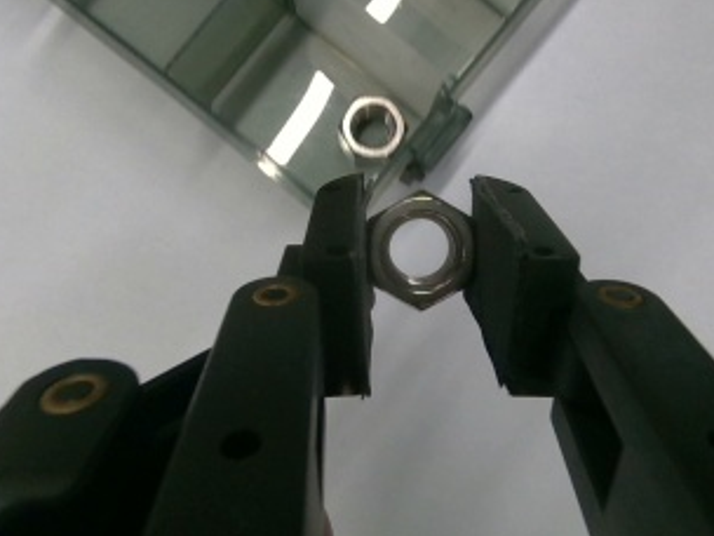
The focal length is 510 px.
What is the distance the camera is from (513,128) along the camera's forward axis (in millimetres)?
182

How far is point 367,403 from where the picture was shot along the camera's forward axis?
0.182 m

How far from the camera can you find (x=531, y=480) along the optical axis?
0.597 ft

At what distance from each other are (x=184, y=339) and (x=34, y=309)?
0.052 m

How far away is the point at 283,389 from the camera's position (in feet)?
0.206

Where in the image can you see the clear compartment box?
[198, 97]

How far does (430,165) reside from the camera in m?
0.153

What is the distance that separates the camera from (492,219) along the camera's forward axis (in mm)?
98

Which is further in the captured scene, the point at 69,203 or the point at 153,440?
the point at 69,203

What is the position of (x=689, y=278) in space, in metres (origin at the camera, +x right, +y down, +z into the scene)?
(0.125, 0.004, 0.182)

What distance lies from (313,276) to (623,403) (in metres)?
0.049

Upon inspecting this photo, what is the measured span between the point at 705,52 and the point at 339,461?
0.204 metres

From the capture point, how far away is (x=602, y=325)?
0.072 metres

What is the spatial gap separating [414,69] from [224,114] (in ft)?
0.233

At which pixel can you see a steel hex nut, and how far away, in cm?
(421, 250), 18.2 cm

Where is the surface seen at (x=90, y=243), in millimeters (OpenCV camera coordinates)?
(-92, -9, 183)

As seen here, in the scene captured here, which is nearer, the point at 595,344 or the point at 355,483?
the point at 595,344

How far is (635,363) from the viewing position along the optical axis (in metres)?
0.064
